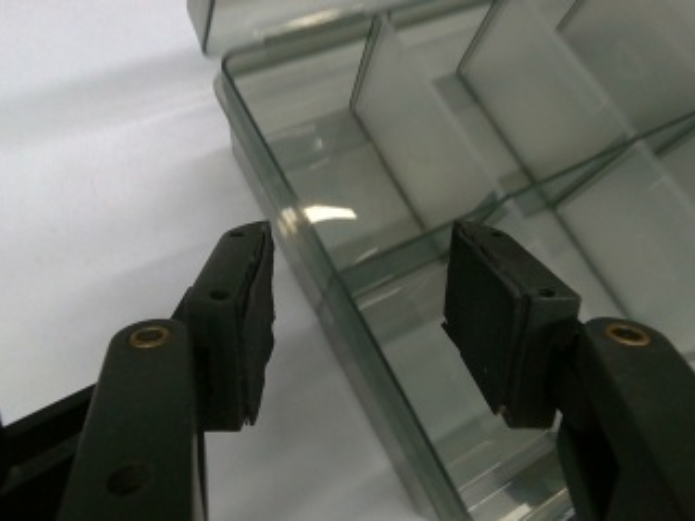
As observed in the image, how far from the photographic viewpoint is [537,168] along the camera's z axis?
17.1 cm

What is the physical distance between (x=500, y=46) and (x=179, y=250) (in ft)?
0.414

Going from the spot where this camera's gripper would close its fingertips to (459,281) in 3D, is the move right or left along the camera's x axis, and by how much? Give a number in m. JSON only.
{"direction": "right", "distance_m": 0.018}

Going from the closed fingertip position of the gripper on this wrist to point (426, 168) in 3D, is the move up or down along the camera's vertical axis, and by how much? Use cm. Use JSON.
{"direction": "up", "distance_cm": 3.0}

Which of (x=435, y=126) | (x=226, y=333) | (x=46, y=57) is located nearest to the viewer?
(x=226, y=333)

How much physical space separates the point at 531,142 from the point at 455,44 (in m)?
0.044

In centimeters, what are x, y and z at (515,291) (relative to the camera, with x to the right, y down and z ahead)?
(2.8, 0.5, 7.8)

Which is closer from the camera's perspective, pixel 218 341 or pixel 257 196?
pixel 218 341

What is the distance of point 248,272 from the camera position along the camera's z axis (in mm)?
84

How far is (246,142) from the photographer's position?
0.115 m

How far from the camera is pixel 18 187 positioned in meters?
0.139

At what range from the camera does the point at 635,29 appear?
16.7cm

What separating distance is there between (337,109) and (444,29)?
0.143ft

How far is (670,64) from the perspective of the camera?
0.162 meters

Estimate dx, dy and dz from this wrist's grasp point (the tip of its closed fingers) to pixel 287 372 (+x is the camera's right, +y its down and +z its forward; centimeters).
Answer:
(-2.3, 3.0, 2.3)

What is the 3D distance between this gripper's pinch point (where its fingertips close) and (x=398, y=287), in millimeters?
39

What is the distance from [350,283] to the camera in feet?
0.335

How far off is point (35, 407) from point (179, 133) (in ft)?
0.303

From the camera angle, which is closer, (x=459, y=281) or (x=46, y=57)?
(x=459, y=281)

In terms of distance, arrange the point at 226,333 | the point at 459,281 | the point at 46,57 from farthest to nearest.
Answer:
the point at 46,57 > the point at 459,281 > the point at 226,333

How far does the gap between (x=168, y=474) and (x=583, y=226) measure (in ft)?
0.503

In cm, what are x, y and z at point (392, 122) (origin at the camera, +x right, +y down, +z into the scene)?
(1.4, -4.4, 15.1)

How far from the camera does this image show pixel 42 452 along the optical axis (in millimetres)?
65

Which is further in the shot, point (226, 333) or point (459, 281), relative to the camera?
point (459, 281)

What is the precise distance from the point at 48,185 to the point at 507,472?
0.527 ft

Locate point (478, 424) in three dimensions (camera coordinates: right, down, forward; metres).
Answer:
(0.038, 0.048, 0.139)

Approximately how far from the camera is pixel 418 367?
0.142m
